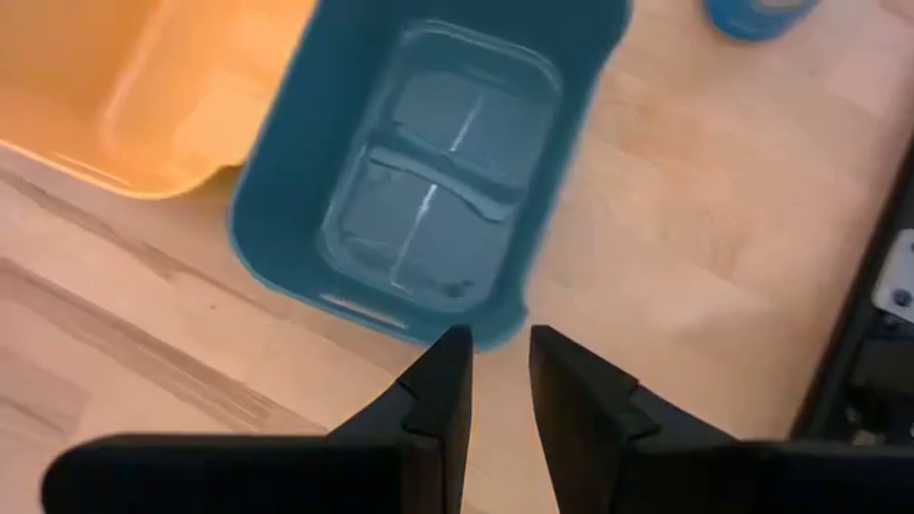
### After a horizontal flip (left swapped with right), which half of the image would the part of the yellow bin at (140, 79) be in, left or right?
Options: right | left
right

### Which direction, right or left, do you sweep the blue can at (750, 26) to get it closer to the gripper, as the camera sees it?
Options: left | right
left

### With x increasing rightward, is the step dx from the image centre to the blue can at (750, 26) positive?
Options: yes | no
yes

